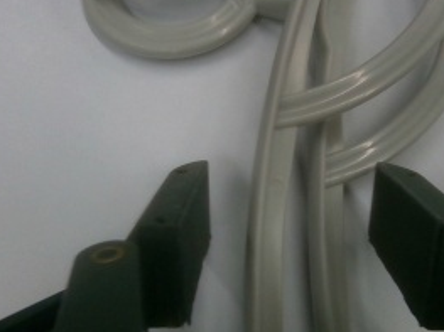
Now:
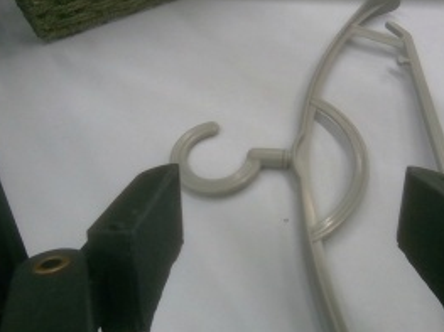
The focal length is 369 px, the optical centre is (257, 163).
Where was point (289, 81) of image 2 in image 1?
out of view
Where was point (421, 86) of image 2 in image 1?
out of view
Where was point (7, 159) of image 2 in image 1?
out of view
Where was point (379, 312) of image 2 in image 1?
out of view
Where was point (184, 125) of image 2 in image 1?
out of view
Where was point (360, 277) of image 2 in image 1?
hidden
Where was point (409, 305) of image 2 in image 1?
out of view
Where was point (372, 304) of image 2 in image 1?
out of view
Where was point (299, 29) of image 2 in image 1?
out of view
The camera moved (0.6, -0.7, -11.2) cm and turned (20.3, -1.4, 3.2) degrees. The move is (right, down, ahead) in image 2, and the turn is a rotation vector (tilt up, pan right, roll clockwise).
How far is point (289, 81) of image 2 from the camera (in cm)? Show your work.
In image 1: out of view, so can't triangulate
Estimated depth: about 31.3 cm
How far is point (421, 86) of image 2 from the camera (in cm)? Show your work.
In image 1: out of view, so can't triangulate
Estimated depth: about 30.6 cm
